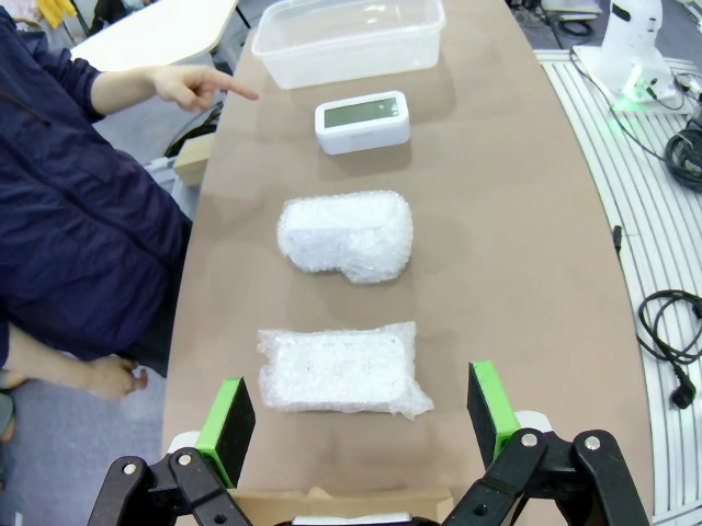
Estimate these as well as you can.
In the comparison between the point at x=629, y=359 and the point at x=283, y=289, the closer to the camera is the point at x=629, y=359.
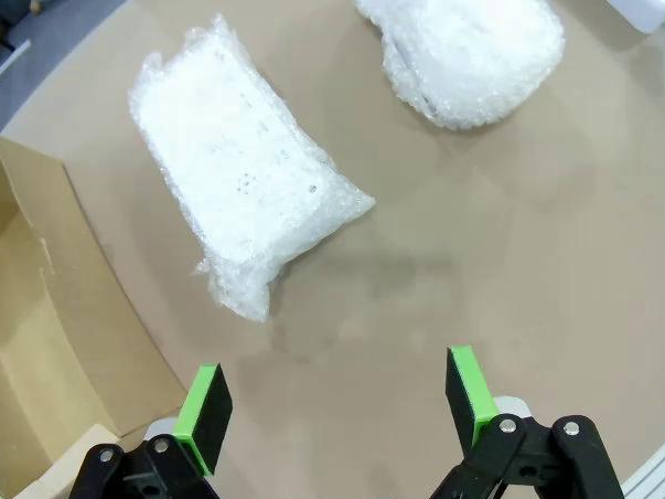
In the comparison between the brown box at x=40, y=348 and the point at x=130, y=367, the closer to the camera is the point at x=130, y=367.
